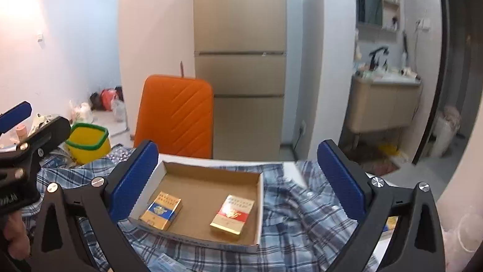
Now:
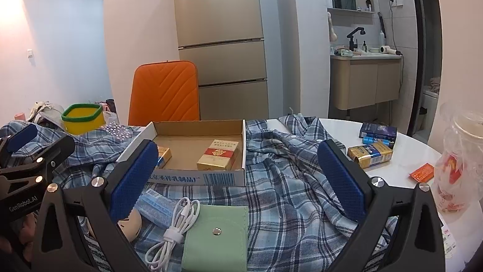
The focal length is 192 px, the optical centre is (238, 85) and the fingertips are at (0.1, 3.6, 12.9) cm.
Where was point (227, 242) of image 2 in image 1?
out of view
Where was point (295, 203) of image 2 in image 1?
out of view
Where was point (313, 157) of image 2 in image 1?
[326, 234]
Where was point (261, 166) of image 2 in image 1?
[274, 230]
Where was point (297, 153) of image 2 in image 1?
[312, 225]
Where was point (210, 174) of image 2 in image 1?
[224, 245]
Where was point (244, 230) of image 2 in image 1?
out of view
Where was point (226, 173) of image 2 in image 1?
[240, 246]
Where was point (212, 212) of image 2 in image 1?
out of view
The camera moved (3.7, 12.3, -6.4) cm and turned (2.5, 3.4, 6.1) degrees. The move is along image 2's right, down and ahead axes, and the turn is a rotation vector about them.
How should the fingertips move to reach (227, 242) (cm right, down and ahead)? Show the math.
Same point in image 1: out of view, so can't triangulate
Estimated depth ≈ 15.8 cm
Right of the camera ≈ -1.2 cm
Down from the camera ≈ 17.3 cm
Offset = (right, down, depth) - fingertips = (-1.2, 17.3, 15.8) - (0.1, 3.6, 12.9) = (-1.3, 13.7, 2.9) cm
Between the fingers? no
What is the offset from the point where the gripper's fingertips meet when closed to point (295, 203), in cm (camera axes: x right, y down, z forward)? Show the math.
Same point in image 1: out of view, so can't triangulate
Estimated depth ≈ 23.1 cm
Right of the camera ≈ 8.3 cm
Down from the camera ≈ 17.2 cm
Offset = (right, down, depth) - fingertips = (8.3, 17.2, 23.1) - (0.1, 3.6, 12.9) = (8.2, 13.6, 10.2) cm
Between the fingers? no
